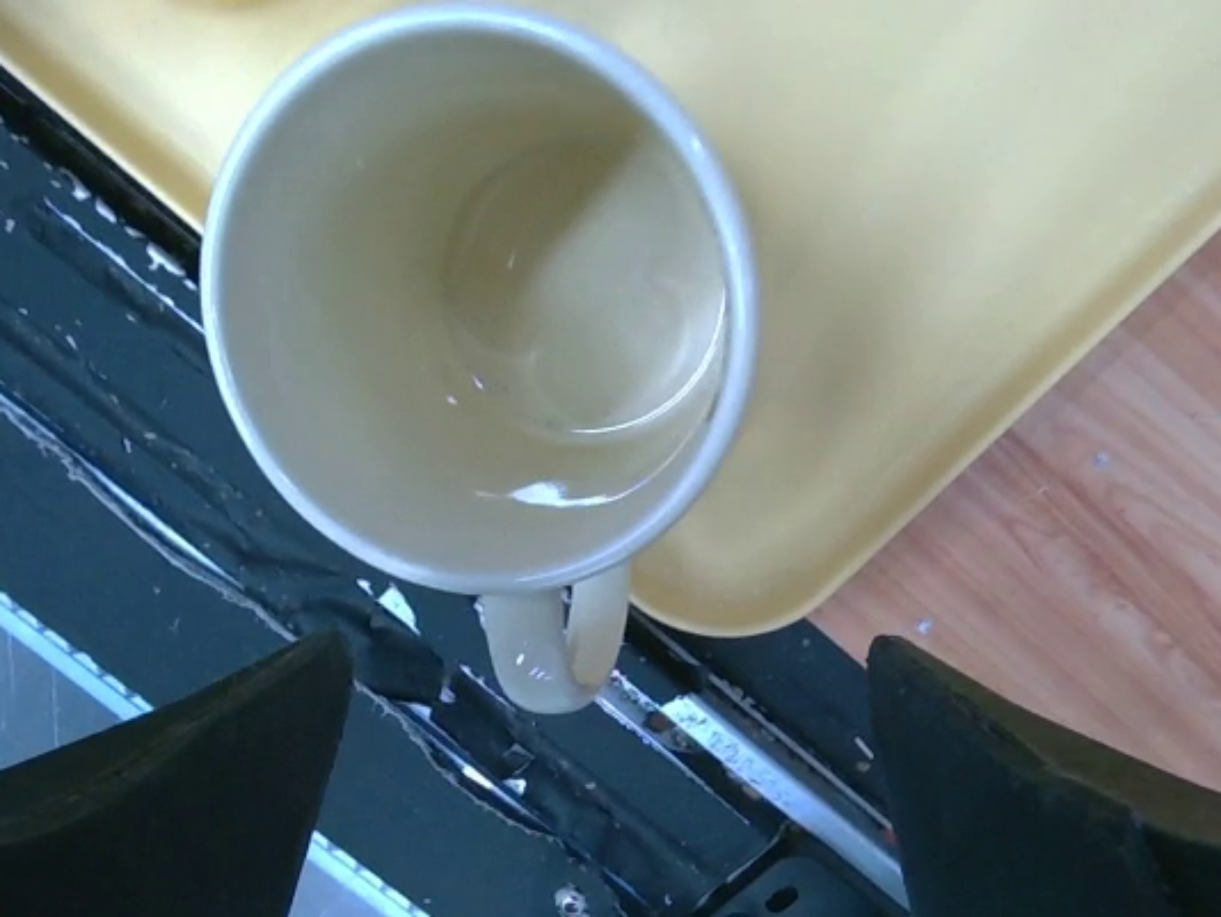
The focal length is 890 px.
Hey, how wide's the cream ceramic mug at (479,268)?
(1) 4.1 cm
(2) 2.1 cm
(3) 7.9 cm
(3) 7.9 cm

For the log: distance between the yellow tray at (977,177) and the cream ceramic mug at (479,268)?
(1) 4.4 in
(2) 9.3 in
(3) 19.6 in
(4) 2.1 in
(1) 4.4 in

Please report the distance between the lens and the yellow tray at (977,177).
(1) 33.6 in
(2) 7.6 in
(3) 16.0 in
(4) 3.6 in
(2) 7.6 in

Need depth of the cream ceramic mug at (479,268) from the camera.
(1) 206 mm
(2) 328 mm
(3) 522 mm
(1) 206 mm

